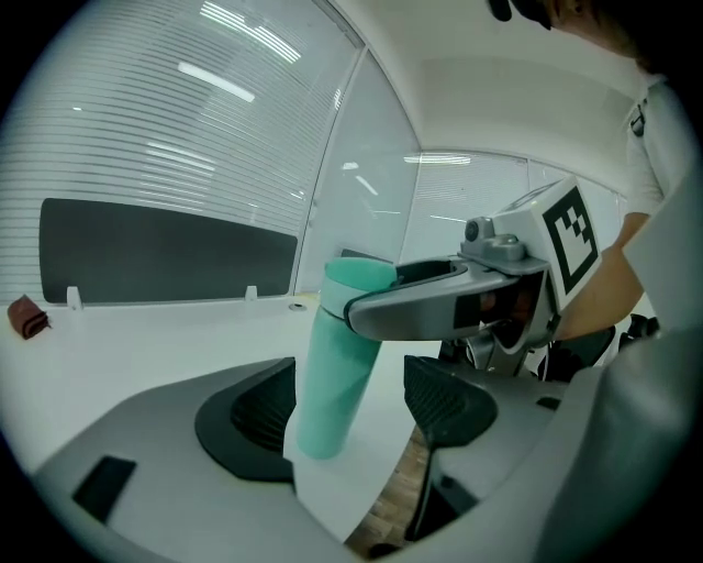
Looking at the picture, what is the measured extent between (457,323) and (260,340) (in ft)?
1.276

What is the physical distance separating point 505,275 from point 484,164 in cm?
205.2

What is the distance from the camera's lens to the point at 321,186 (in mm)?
669

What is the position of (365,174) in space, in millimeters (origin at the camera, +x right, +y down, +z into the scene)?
(85, -628, 894)

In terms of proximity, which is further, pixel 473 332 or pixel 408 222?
pixel 408 222

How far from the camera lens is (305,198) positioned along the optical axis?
63.3 cm

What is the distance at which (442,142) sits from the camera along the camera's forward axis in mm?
1366

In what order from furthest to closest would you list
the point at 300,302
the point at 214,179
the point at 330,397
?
the point at 300,302 > the point at 214,179 > the point at 330,397

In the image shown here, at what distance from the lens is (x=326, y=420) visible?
129 mm

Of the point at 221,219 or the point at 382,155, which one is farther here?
the point at 382,155

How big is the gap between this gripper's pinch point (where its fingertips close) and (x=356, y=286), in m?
0.049

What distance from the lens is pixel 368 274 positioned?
0.111m

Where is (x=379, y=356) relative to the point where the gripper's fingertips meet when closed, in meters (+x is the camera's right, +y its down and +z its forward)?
(0.065, 0.145, 0.287)

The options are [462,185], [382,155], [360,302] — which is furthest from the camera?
[462,185]

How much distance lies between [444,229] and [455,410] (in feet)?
5.812

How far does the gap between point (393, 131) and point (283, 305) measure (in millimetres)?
1444

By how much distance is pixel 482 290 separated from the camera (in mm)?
71

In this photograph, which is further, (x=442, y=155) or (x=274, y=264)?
(x=442, y=155)

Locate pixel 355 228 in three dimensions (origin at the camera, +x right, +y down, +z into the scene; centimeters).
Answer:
(2.6, -30.2, 95.6)

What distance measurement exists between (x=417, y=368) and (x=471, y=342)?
0.227 feet

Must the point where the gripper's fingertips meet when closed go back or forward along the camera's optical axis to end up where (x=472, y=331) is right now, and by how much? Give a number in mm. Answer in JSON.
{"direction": "back", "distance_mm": 35}

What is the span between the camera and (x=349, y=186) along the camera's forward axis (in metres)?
0.821

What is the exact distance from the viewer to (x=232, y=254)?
43.5 cm

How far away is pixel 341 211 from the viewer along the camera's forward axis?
82.1cm

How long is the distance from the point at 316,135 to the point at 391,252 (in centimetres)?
111.2

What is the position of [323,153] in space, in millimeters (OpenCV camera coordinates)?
(-121, -556, 625)

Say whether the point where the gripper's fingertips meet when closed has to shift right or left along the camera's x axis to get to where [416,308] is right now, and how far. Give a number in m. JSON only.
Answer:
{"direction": "right", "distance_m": 0.025}
